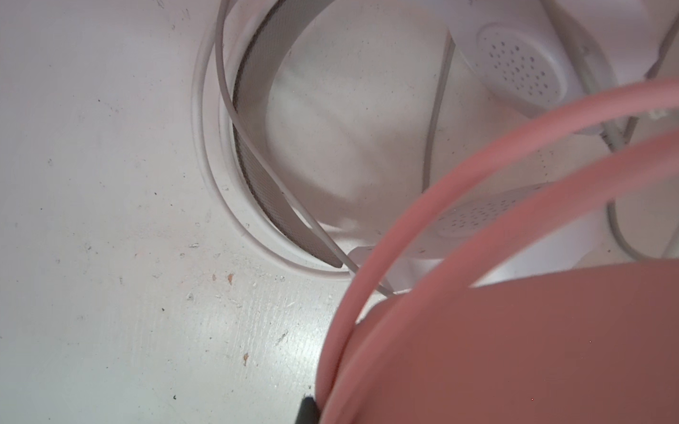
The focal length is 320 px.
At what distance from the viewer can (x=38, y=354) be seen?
0.786 feet

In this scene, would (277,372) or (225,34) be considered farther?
(277,372)

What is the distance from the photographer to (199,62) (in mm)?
216

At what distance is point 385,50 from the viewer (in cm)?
22.1

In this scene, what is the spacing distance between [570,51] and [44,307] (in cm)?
35.9

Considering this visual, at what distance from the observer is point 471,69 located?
0.224m

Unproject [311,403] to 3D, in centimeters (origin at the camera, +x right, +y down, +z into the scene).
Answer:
(-0.8, 4.9, 8.4)

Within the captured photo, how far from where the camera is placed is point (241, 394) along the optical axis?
0.250 m

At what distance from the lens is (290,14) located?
182 mm

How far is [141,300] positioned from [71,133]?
0.401ft

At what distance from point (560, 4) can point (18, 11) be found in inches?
12.11

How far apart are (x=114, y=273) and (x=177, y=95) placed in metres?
0.134

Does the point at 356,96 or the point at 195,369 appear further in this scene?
the point at 195,369

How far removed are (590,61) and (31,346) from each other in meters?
0.394

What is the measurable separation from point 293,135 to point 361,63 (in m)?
0.063

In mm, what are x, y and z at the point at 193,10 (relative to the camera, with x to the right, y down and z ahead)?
(-96, -122, 212)

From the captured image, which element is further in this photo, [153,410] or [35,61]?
[153,410]

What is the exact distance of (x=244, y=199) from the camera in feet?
0.755

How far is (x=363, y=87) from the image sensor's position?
22.3 centimetres

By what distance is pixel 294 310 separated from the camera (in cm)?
24.2

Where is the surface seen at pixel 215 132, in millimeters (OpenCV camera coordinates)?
(-87, -52, 223)
